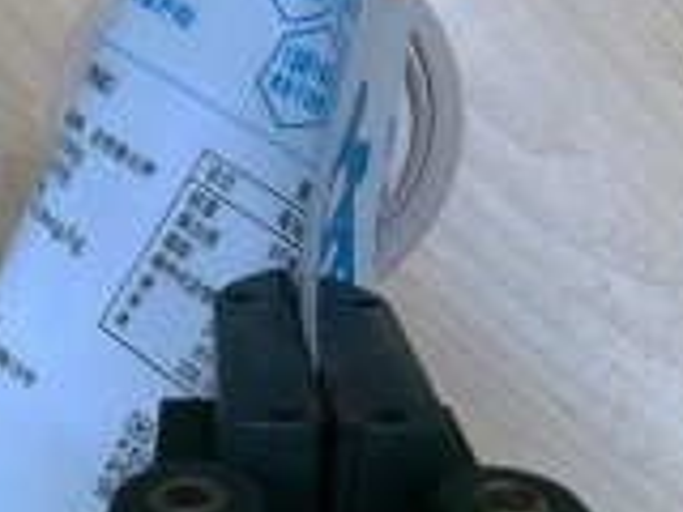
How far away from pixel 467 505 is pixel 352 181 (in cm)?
5.3

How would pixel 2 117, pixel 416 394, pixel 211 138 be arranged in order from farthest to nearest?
pixel 2 117 > pixel 211 138 > pixel 416 394

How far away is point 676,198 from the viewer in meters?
0.29

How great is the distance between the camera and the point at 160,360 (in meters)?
0.12

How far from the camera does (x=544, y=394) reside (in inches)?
10.81

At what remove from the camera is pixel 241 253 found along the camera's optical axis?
126mm

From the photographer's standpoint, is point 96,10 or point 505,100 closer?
point 96,10

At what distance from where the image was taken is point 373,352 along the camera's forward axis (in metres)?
0.09

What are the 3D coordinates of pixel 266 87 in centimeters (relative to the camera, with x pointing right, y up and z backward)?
(-1.0, 2.2, -12.2)

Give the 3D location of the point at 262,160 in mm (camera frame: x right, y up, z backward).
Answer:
(-11, 13, -124)

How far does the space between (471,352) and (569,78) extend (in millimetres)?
86

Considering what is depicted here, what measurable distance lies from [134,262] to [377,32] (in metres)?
0.04

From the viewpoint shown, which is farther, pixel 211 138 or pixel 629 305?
pixel 629 305

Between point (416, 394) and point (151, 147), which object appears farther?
point (151, 147)

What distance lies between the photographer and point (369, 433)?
0.259 ft

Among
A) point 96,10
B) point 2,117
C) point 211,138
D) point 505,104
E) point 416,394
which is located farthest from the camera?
point 505,104

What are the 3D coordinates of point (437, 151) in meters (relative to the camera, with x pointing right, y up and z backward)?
(0.018, 0.020, -0.184)

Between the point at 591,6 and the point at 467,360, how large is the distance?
0.11m

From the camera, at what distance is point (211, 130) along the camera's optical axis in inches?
4.84

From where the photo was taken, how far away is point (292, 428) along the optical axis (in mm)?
79

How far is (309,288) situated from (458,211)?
0.18m

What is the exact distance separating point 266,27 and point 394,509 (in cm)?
6.6

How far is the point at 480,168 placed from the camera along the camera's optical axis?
0.28m
